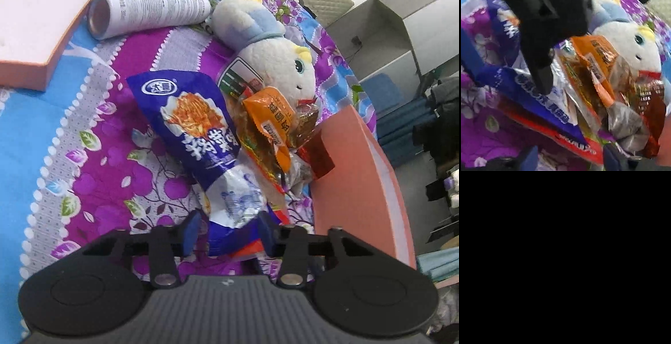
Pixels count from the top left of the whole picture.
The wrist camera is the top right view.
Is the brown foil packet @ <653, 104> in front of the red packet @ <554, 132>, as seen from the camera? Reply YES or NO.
NO
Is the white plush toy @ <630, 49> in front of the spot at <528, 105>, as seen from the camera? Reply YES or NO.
NO
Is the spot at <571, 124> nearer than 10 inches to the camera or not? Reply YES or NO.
YES
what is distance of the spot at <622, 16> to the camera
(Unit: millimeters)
Roughly 408 millimeters.
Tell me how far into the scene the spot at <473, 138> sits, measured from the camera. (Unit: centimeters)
I'd say 15.3 centimeters.
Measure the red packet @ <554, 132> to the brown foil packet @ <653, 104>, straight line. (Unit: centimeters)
About 16.3 centimeters, straight-line.
